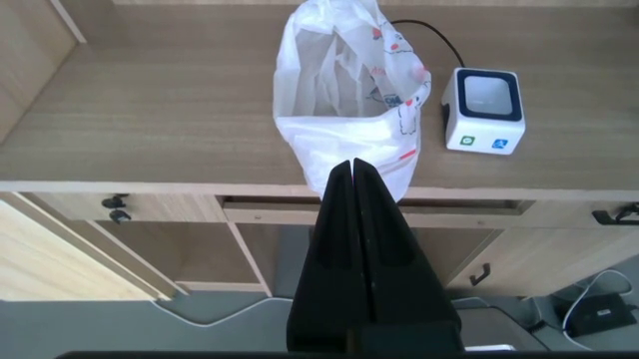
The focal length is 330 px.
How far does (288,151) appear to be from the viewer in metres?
0.488

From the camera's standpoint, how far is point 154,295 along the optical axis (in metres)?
0.971

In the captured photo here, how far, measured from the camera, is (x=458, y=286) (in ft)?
2.939

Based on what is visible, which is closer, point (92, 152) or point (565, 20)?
point (92, 152)

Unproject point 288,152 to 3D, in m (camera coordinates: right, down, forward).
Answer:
(-0.045, -0.045, 0.488)

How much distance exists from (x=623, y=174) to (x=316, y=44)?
51.7 cm

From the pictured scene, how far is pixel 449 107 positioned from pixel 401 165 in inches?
5.69

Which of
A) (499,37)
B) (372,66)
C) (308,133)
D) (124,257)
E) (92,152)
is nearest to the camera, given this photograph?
(308,133)

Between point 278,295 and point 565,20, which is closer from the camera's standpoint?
point 565,20

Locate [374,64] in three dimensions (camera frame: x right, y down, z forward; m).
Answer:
(0.097, -0.202, 0.560)

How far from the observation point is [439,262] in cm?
93.8

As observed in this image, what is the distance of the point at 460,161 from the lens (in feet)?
1.563

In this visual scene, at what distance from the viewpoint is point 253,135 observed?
50.6cm

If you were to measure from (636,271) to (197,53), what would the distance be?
152.5cm

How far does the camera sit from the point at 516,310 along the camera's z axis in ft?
3.404

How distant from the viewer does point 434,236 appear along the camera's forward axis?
3.204ft

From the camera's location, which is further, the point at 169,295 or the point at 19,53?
the point at 169,295

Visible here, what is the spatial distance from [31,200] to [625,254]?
1145mm

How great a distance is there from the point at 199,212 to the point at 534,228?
0.597 meters

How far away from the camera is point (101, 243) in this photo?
70.8cm

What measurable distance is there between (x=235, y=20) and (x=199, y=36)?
88 mm

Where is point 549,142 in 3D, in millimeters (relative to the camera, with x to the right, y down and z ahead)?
(355, -61, 497)

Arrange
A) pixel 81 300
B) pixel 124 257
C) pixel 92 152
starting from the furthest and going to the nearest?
pixel 81 300 > pixel 124 257 > pixel 92 152
